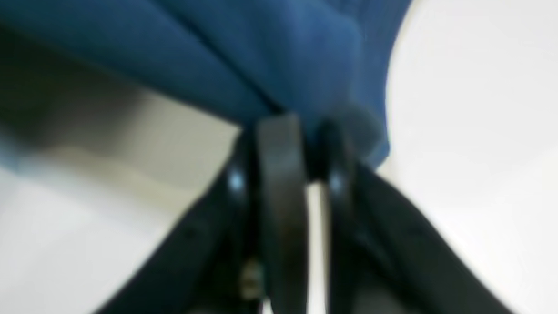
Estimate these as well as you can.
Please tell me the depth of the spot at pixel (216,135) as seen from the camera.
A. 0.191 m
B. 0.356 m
A
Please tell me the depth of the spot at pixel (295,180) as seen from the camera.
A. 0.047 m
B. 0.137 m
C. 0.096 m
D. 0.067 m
C
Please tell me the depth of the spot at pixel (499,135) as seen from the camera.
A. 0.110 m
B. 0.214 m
B
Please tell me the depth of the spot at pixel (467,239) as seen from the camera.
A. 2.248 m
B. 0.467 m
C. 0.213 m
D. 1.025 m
C
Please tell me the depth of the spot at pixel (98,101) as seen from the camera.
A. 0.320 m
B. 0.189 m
B
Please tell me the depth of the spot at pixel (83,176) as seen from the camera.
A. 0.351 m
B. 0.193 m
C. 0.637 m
B
